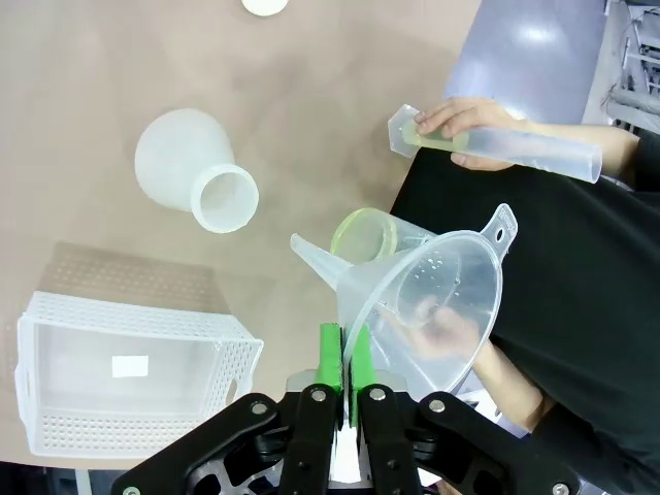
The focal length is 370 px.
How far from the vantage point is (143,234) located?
0.378 m

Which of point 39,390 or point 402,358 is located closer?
point 402,358

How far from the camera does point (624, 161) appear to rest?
0.412 m

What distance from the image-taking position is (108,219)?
1.143ft

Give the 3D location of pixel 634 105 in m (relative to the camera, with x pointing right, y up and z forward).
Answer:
(3.337, 1.612, 2.923)

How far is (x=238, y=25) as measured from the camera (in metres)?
0.341

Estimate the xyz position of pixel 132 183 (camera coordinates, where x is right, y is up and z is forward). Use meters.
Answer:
(-0.211, 0.072, 0.348)

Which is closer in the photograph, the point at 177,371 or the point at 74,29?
the point at 74,29

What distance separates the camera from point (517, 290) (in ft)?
1.472

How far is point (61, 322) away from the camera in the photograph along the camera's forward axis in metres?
0.292

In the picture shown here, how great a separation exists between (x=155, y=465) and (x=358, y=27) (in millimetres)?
485

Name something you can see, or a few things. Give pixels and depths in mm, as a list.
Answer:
- funnel [433,299]: 178 mm

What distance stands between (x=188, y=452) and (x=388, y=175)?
505 millimetres

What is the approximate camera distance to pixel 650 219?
0.339 meters

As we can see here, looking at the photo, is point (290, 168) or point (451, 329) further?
point (290, 168)

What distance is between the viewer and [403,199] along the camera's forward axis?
58.5cm

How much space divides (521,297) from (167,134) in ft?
1.484

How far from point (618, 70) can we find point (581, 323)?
464.6 cm
